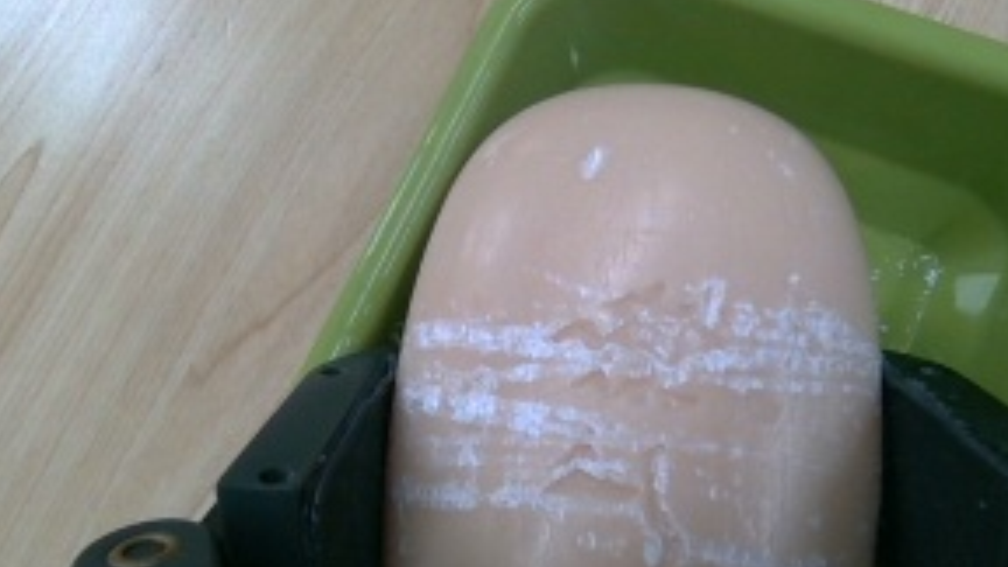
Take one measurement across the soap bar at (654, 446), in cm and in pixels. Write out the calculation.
Actual span ≈ 5.2 cm
Endpoints: (393, 446), (876, 446)
Apparent span = 876 − 393 = 483 px
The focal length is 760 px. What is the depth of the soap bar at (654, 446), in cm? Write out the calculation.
Distance from the camera = focal length × actual span ÷ apparent span = 760 × 5.2 ÷ 483 = 8.2 cm
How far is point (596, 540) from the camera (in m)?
0.074
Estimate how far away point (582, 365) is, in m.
0.077
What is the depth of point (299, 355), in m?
0.141
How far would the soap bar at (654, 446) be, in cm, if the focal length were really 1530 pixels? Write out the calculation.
Distance from the camera = focal length × actual span ÷ apparent span = 1530 × 5.2 ÷ 483 = 16.5 cm
